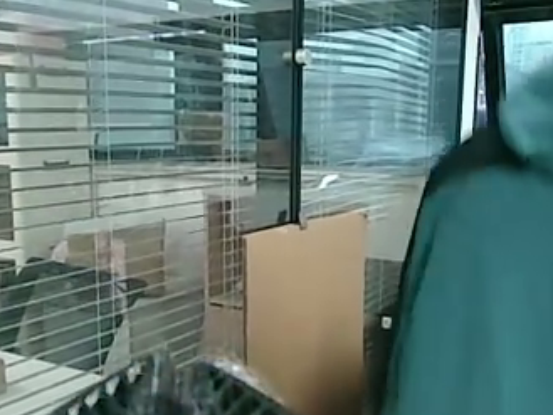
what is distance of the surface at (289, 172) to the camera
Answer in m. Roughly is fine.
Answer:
1.39
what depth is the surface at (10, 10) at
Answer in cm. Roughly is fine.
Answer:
83
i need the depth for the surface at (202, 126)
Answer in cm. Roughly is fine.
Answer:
116
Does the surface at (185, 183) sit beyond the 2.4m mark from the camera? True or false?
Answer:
False.
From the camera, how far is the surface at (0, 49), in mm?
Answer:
824
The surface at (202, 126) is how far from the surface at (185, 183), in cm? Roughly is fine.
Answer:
9
